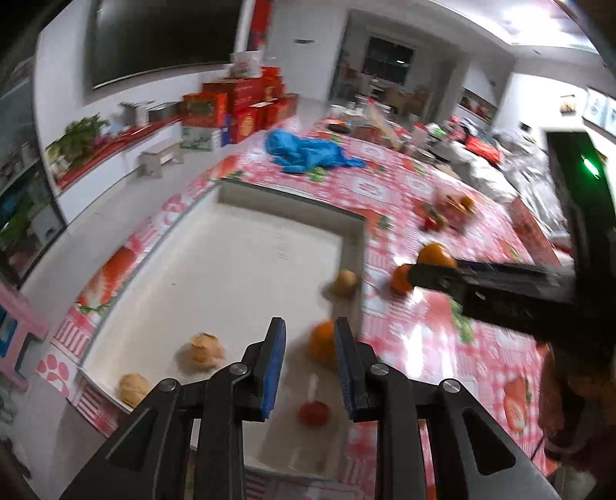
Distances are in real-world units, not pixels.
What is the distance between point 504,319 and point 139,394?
0.740ft

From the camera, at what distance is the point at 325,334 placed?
17.8 centimetres

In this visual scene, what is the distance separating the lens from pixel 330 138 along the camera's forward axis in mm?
601

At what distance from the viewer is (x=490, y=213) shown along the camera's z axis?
531 millimetres

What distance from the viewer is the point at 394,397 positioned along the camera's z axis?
61 mm

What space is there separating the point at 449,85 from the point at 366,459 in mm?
5782

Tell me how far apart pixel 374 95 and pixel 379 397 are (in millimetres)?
5683

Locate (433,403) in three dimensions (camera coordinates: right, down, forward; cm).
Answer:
(4.1, 4.6, 6.1)

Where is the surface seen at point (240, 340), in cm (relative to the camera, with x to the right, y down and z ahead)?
(-6.0, 6.7, 19.1)

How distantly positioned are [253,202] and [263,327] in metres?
0.178

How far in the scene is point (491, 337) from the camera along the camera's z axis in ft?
0.789

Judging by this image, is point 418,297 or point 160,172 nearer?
point 418,297

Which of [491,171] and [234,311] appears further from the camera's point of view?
[491,171]

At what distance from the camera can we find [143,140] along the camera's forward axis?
1146mm

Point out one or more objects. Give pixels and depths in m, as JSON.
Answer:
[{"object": "tomato", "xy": [315, 414], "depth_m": 0.146}]

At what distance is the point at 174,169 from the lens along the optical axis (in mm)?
1368

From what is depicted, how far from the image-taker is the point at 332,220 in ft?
1.009
